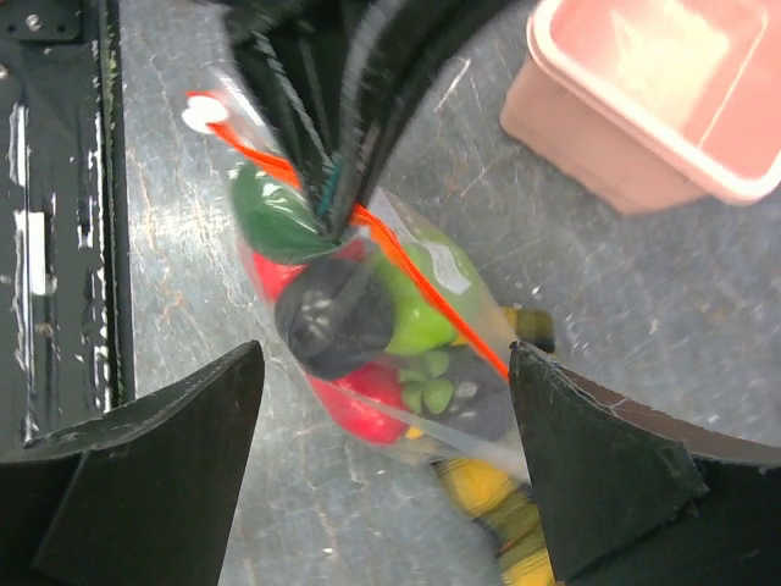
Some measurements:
Determine the left-right offset of the red fruit near 372,381 from the fingertips. (Unit: cm) left 0.8 centimeters
Project the fingertip-to-red fruit near 372,381 vector onto the approach axis: how long is it (cm)? 5.1 centimeters
